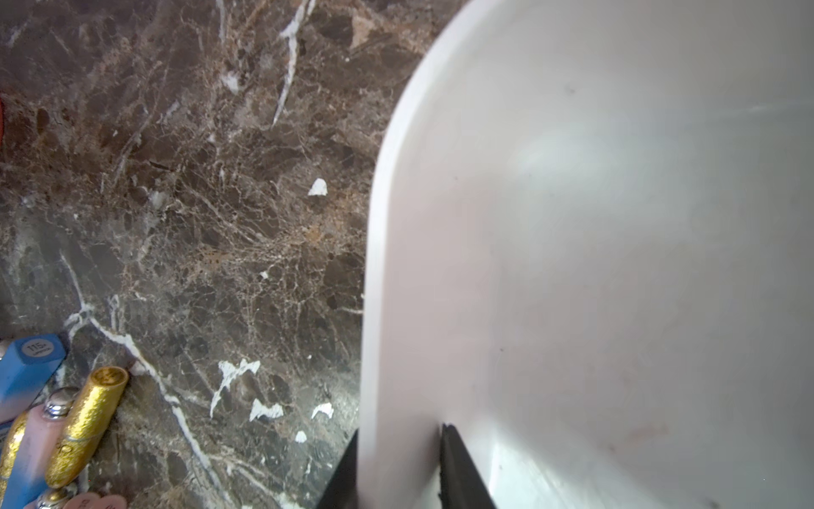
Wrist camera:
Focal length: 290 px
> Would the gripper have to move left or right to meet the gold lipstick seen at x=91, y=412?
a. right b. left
b. left
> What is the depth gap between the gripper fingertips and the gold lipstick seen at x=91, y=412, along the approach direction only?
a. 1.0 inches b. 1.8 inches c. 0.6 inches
b. 1.8 inches
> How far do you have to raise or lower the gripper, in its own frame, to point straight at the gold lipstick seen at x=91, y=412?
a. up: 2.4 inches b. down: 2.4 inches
b. down: 2.4 inches
